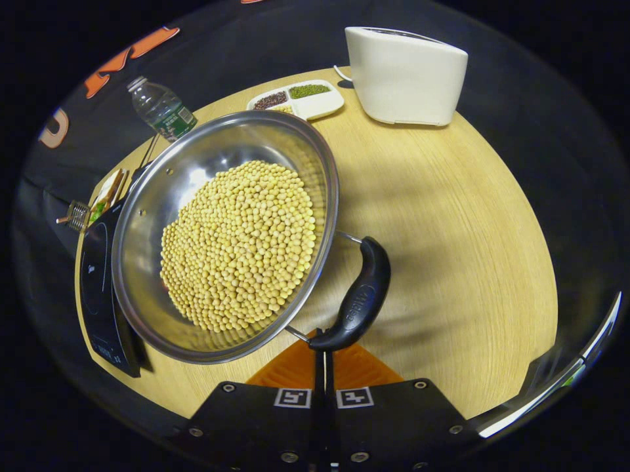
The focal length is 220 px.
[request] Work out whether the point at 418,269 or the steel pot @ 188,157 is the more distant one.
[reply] steel pot @ 188,157
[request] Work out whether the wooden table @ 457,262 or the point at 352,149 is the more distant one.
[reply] point at 352,149
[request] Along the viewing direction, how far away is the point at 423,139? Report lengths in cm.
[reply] 21.1
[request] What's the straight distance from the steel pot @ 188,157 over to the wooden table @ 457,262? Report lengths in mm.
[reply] 321
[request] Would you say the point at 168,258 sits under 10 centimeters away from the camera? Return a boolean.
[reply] false
